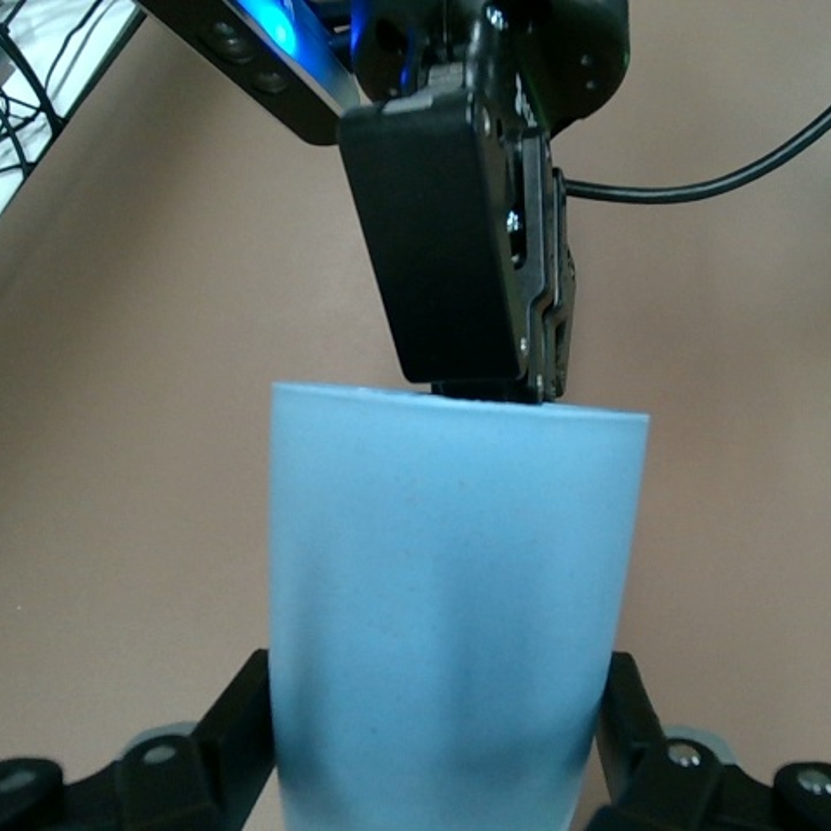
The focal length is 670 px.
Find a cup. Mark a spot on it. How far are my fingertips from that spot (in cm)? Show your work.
Where the fingertips would meet: at (443, 676), depth ~ 16.4 cm
Cup: at (454, 535), depth ~ 10.7 cm
Ahead = object depth - fingertip depth = 10.7 - 16.4 = -5.7 cm
Right of the fingertips ~ 0.5 cm
Down from the fingertips ~ -4.4 cm
Total distance = sqrt(ahead**2 + right**2 + down**2) = sqrt((-5.7)**2 + 0.5**2 + (-4.4)**2) = 7.2 cm
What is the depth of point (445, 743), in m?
0.115
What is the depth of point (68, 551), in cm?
48.0
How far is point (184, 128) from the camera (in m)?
0.677
